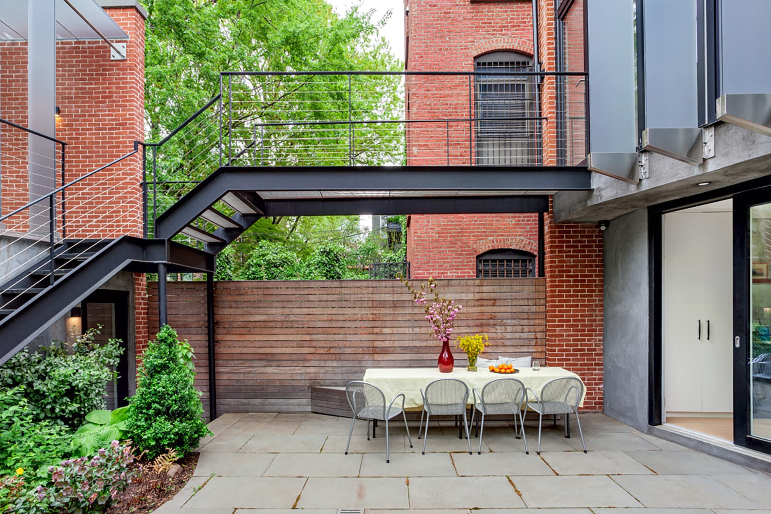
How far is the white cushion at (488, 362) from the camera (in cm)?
639.8
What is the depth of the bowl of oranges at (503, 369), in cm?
574.6
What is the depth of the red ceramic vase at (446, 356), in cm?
589.5
